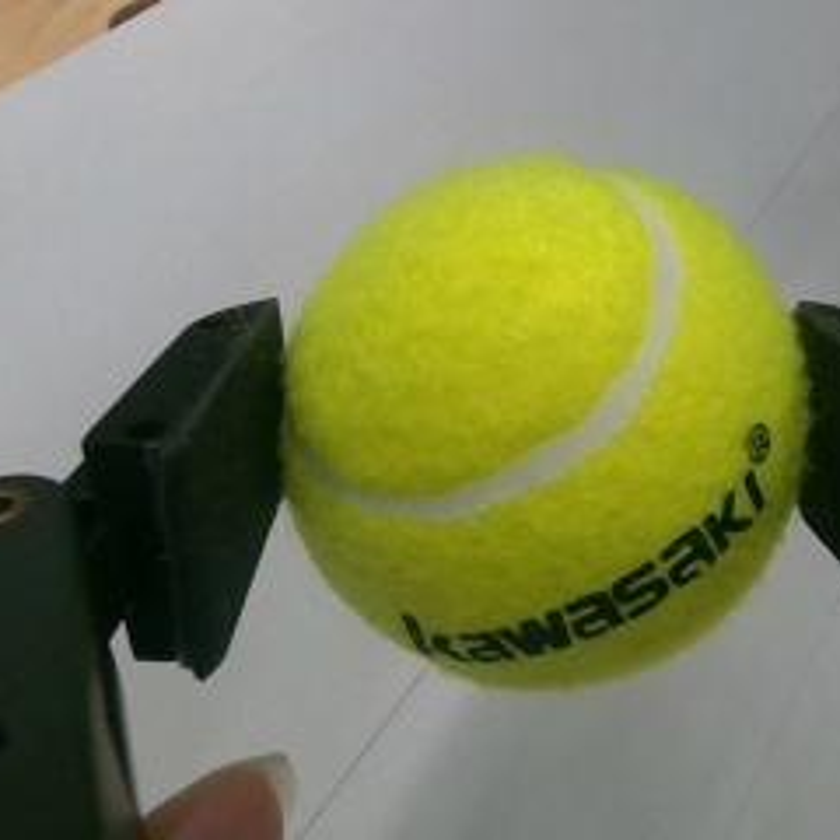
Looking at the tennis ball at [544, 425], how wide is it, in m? 0.053m
